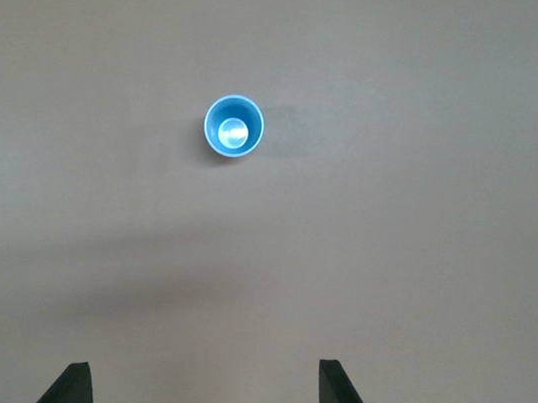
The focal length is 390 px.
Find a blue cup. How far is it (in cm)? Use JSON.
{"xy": [234, 121], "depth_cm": 59.7}
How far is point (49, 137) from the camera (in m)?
0.612
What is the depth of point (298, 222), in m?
0.630
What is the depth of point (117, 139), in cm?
61.2
